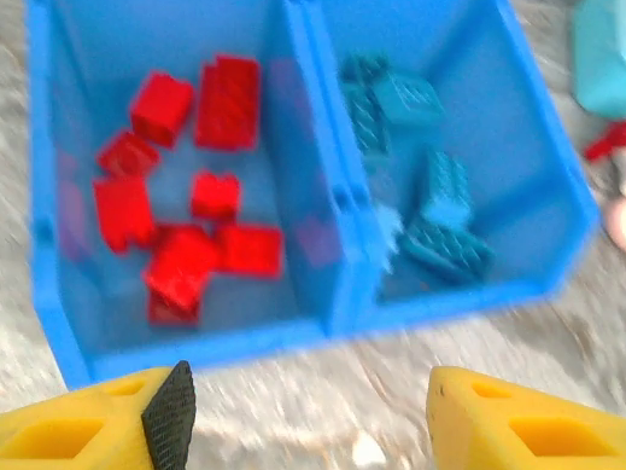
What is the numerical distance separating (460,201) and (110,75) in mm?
273

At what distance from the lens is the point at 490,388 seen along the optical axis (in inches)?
3.16

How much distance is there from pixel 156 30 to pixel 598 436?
0.333 meters

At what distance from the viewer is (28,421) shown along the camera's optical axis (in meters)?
0.067

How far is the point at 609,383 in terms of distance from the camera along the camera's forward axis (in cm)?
37.8

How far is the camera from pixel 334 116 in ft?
0.856

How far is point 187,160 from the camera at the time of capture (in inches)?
13.66

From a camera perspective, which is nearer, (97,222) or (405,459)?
(97,222)

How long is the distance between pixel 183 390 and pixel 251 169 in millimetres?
280

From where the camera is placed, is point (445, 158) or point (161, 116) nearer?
point (161, 116)

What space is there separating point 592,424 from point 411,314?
229mm

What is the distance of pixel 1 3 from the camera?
35.5cm

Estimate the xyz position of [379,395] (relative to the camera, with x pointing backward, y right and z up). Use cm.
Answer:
(-33.2, 4.5, -11.0)

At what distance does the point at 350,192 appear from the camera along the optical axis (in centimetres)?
24.8

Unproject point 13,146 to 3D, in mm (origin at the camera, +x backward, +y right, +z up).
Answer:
(-323, -211, 62)

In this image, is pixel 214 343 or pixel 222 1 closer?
pixel 214 343

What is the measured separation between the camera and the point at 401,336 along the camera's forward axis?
349 mm

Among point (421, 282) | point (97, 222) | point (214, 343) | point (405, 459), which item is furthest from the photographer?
point (421, 282)

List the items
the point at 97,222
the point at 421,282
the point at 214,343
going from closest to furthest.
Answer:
the point at 214,343 → the point at 97,222 → the point at 421,282

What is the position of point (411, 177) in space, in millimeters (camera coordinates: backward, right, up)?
(-387, 80, 47)

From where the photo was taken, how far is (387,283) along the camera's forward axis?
0.354 metres

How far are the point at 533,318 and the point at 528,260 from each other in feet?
0.257

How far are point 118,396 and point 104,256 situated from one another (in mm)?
259
